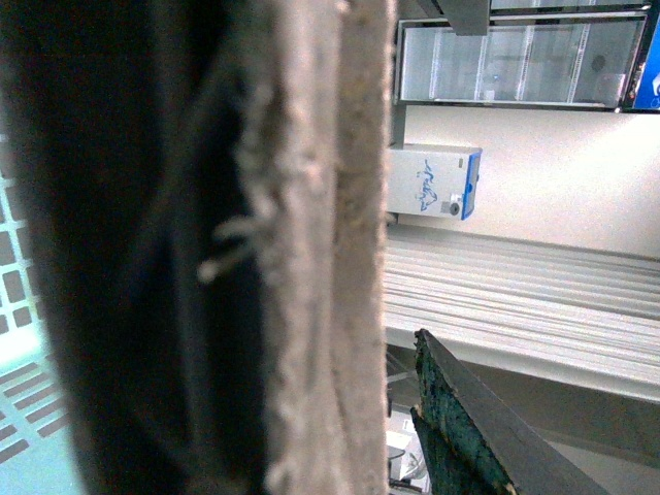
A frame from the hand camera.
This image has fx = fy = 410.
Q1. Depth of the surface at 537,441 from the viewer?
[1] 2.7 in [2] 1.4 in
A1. 1

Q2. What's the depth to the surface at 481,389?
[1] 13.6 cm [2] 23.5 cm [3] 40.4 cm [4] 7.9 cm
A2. 4

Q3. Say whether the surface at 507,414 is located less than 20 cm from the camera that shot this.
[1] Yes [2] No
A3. 1

